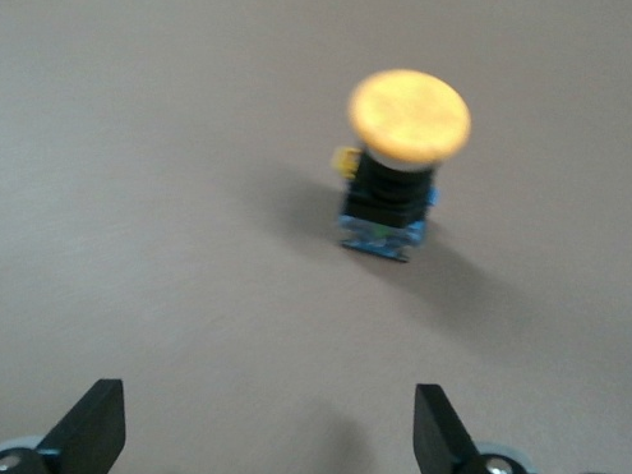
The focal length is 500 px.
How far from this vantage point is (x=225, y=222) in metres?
0.218

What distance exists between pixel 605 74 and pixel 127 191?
0.266 metres

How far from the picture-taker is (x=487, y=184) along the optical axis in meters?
0.236

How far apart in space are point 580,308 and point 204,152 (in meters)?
0.179

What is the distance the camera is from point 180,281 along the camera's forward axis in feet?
0.666

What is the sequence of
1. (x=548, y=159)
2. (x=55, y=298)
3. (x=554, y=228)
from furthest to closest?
(x=548, y=159) → (x=554, y=228) → (x=55, y=298)

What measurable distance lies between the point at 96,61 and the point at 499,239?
0.232 meters

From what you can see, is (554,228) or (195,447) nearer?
(195,447)

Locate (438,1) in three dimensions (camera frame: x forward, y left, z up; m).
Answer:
(0.310, -0.077, 0.149)

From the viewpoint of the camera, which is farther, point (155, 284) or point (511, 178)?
point (511, 178)

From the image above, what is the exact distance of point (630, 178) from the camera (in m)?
0.241

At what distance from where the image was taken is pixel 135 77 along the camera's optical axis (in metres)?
0.265

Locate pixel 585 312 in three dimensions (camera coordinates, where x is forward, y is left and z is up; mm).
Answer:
(203, -109, -30)

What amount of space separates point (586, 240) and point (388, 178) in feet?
0.351

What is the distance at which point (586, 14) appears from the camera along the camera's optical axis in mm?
309

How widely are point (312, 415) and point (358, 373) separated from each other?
0.075 feet

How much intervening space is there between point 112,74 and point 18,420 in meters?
0.180

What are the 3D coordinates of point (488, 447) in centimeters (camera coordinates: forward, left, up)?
(17.2, -5.9, -7.2)

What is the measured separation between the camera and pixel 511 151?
24.7 cm

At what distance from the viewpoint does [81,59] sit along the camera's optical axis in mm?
271

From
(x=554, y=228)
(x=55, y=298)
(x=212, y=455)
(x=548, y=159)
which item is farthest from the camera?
(x=548, y=159)

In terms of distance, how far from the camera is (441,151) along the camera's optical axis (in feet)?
0.512

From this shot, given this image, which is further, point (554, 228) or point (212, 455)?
point (554, 228)
